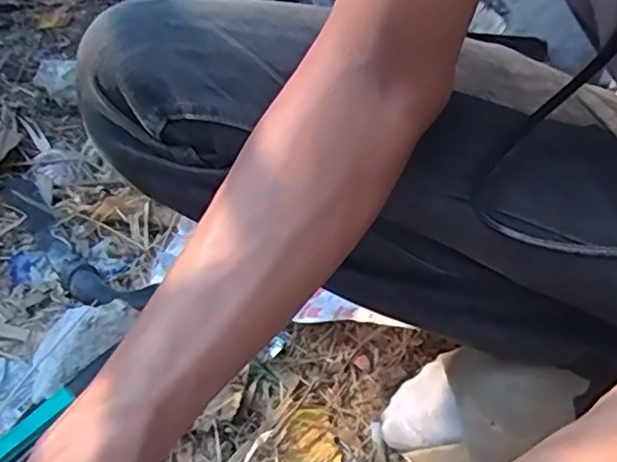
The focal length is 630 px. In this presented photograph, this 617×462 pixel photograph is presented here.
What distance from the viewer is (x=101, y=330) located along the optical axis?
0.52 metres

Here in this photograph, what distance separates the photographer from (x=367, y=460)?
1.611ft

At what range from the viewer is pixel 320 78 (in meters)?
0.30

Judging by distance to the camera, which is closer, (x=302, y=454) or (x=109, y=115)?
(x=109, y=115)

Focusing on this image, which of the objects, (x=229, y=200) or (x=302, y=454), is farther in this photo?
(x=302, y=454)

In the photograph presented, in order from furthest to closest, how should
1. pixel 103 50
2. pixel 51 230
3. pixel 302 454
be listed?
1. pixel 51 230
2. pixel 302 454
3. pixel 103 50

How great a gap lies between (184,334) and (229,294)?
0.087 ft

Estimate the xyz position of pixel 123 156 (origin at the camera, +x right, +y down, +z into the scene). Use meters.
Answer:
(-0.111, -0.044, 0.372)

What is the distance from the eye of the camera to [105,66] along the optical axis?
344mm

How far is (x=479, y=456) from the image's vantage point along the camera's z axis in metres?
0.46

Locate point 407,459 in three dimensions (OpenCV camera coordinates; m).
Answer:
(0.075, 0.176, 0.483)

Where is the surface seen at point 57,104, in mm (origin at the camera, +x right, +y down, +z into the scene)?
(-377, -189, 932)

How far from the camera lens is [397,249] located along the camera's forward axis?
395 mm

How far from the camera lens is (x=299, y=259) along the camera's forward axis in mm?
291

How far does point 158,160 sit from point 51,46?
2.815 feet

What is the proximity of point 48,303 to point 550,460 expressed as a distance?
51.5 centimetres

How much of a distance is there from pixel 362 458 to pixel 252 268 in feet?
0.89

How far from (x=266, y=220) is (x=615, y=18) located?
0.572ft

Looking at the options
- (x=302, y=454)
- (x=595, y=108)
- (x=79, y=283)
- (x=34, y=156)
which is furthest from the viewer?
(x=34, y=156)

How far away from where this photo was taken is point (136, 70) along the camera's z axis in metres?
0.34

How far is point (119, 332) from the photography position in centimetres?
53.0

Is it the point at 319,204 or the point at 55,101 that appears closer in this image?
the point at 319,204

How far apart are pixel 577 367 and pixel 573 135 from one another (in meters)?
0.16
